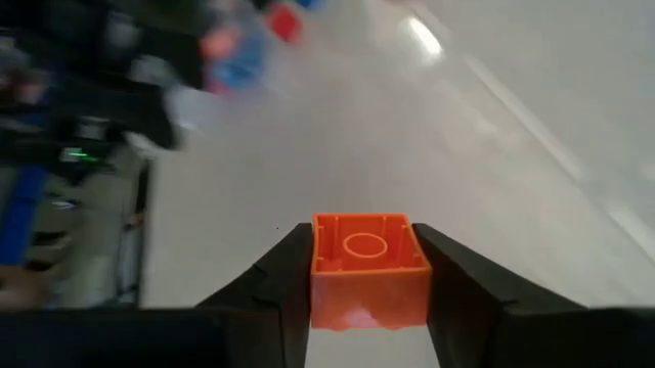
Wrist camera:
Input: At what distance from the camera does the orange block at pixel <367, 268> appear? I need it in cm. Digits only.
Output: 9.2
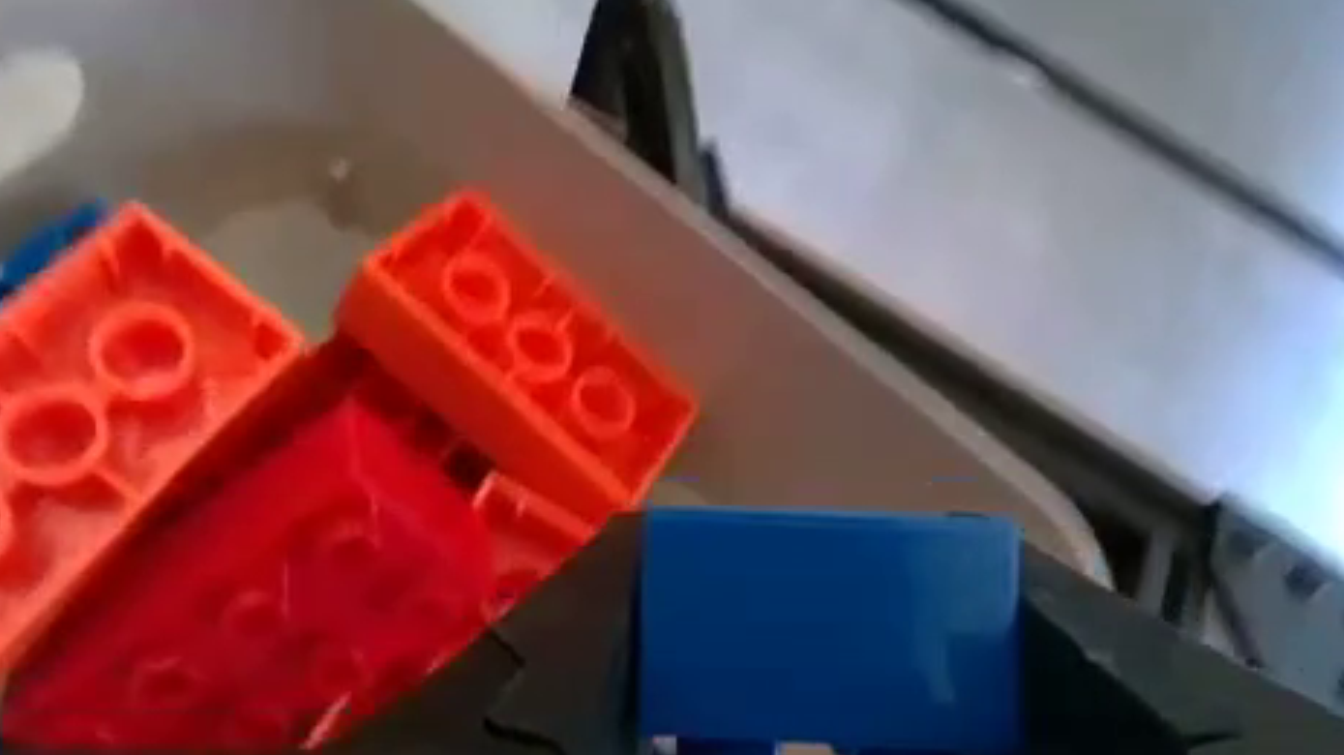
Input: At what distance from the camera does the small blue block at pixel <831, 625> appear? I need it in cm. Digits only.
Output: 7.8
